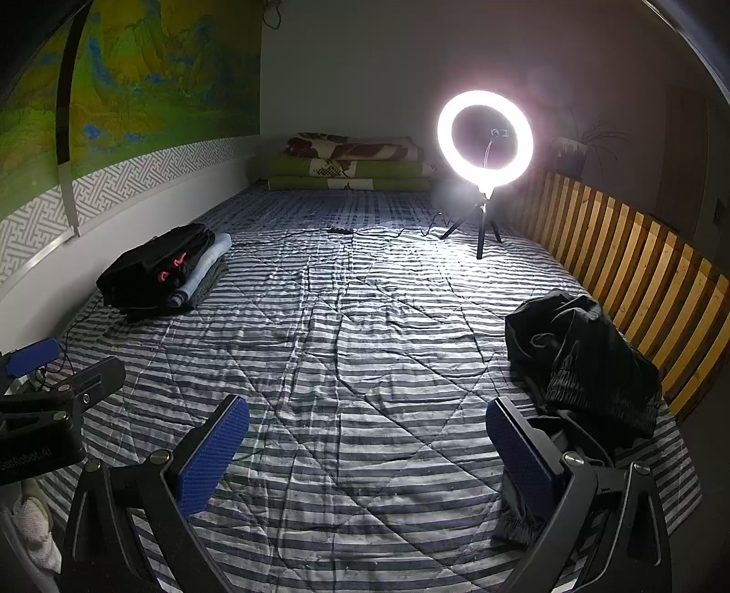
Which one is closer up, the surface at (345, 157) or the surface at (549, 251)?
The surface at (549, 251)
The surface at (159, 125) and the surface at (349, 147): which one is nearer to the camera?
The surface at (159, 125)
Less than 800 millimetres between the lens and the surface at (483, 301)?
Yes
